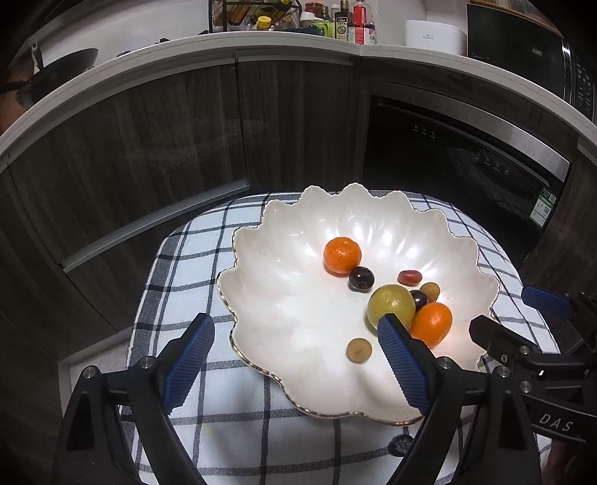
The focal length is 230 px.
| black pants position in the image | black pants not found |
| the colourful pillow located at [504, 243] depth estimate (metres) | not in frame |
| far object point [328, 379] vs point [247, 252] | point [247, 252] |
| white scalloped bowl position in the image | [299, 299] |
